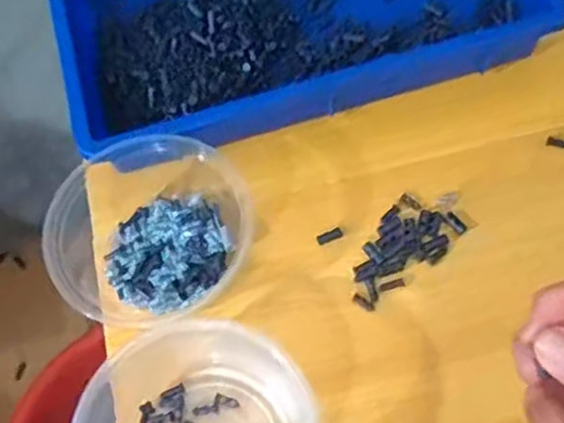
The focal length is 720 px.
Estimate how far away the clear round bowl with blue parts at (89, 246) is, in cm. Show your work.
Edges: (41, 233), (253, 233)
Actual span ≈ 14.6 cm
Apparent span = 253 - 41 = 212 px
Depth = focal length × actual span / apparent span = 720 × 14.6 / 212 = 49.6 cm
